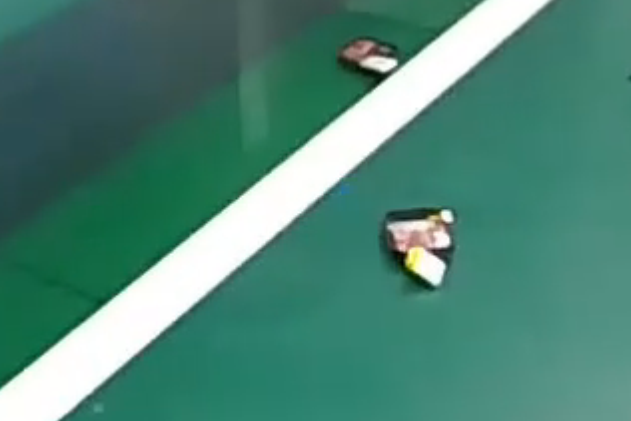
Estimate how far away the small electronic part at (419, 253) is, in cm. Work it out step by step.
Opposite edges: (431, 207), (431, 288)
Actual span ≈ 4.7 cm
Span in the image = 288 - 207 = 81 px
Focal length ≈ 1280 px
Depth = focal length × actual span / span in the image = 1280 × 4.7 / 81 = 74.3 cm
